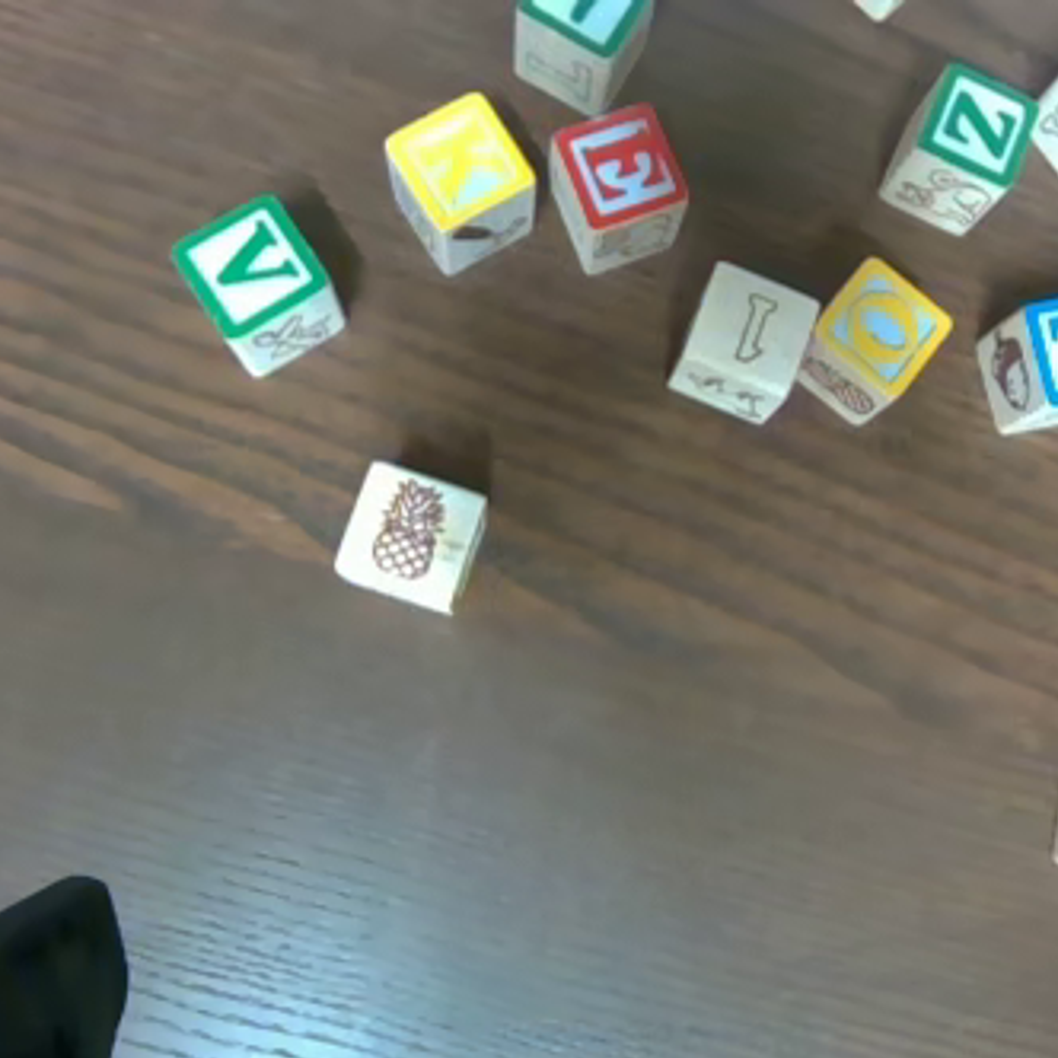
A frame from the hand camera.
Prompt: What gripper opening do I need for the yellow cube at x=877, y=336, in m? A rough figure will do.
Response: Somewhere near 0.04 m.

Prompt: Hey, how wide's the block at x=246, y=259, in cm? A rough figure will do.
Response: Maybe 3 cm.

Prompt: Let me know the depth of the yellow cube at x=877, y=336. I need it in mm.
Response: Maybe 278 mm.

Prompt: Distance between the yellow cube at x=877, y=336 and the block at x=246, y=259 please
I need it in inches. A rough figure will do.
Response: Somewhere around 6 in.

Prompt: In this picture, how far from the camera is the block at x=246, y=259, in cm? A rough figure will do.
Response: About 26 cm.

